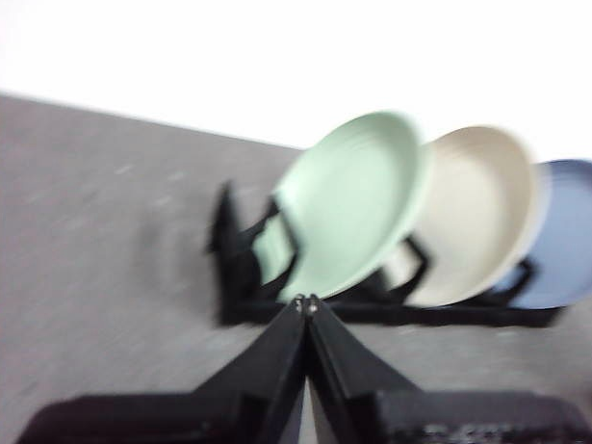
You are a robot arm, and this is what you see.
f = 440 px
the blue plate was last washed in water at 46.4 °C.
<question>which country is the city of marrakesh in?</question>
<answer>morocco</answer>
<question>Is the spot at pixel 258,200 further away from the camera than the spot at pixel 183,328? Write 1 for yes and 0 for no.</question>
<answer>1</answer>
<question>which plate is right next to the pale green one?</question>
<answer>the cream plate is right next to the pale green one.</answer>
<question>How far is it from the spot at pixel 258,200 over to the spot at pixel 355,360? Answer in metres.</question>
<answer>0.50 m</answer>
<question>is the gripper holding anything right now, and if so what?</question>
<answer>nothing, it's empty</answer>
<question>Need depth of the green plate located at 351,202 from the camera. Answer in metres.</question>
<answer>0.42 m</answer>
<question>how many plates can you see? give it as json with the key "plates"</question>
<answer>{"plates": 3}</answer>
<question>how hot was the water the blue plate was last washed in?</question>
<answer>46.4 °c</answer>
